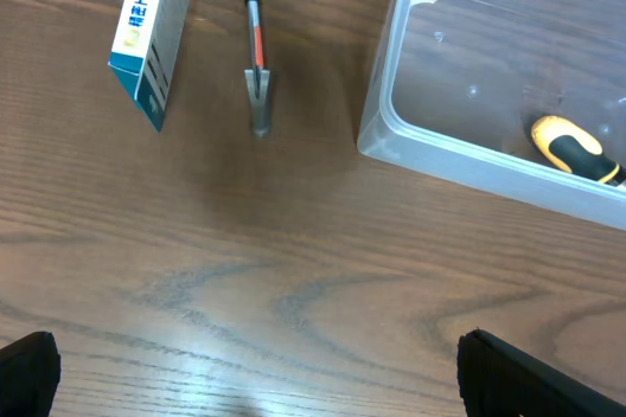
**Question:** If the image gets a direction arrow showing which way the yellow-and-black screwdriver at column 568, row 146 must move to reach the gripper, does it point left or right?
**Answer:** left

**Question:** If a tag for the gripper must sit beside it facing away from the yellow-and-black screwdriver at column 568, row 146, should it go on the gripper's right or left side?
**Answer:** left

